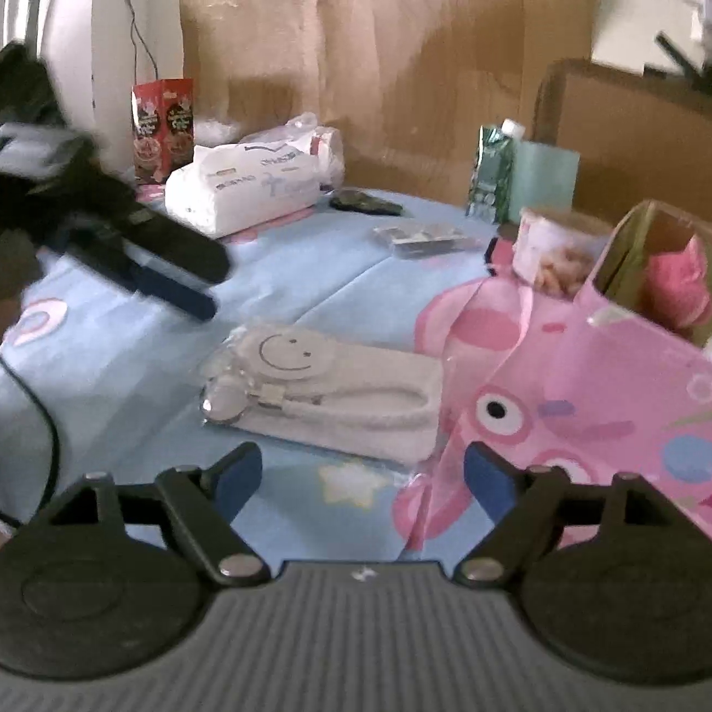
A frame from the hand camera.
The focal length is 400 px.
Now determine: the pink cardboard box seen at column 646, row 395 or the blue tablecloth seen at column 114, row 384, which is farther from the camera?
=> the blue tablecloth
How far does the camera sit from the white smiley-face cloth seen at column 333, row 395 in millimetres? A rough figure will do. Write numbers in words.
=> one hundred sixty-nine millimetres
What does the white smiley-face cloth seen at column 333, row 395 measure lengthwise in millimetres? A rough figure will do. Write numbers in words.
=> one hundred seven millimetres
What distance is the printed cup seen at column 558, row 252 from the camera at in millimetres? A rough figure will do. Write numbers in words.
=> two hundred sixty-one millimetres
Tell me which of the green carton seen at column 492, row 165 and the white tissue pack seen at column 246, row 187 is more distant from the lens.
=> the green carton
